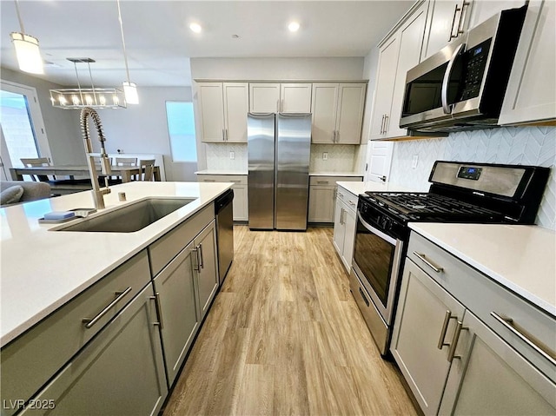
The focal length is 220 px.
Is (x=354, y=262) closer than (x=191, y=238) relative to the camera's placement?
No

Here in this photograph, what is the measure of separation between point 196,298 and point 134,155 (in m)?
6.65

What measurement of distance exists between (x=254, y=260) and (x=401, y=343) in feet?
5.75

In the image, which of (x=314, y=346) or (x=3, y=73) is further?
(x=3, y=73)

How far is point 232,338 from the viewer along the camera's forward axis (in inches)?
62.3

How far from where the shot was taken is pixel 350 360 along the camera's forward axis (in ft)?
4.67

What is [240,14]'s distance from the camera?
2551 mm

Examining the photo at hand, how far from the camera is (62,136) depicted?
232 inches

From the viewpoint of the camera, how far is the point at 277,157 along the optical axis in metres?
3.41

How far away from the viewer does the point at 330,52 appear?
11.3ft

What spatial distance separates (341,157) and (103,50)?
4.41m

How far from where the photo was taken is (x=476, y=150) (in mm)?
1472

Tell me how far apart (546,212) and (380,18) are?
2.68 metres

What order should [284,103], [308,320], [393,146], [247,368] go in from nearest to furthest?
[247,368], [308,320], [393,146], [284,103]

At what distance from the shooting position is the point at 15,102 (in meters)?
4.73

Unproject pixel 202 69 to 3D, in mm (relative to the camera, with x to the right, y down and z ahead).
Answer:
(-1297, -2384, 3830)

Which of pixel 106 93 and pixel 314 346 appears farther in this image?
pixel 106 93

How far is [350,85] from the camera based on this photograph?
3465 millimetres

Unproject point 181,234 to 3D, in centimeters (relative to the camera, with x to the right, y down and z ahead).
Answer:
(-53, 14, 123)

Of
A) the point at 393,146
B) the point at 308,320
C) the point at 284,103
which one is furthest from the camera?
the point at 284,103

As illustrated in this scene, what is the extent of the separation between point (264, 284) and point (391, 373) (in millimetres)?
1225

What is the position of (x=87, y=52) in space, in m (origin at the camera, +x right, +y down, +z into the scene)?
(-3.24, -2.64, 3.77)

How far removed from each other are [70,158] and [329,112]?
23.3 ft
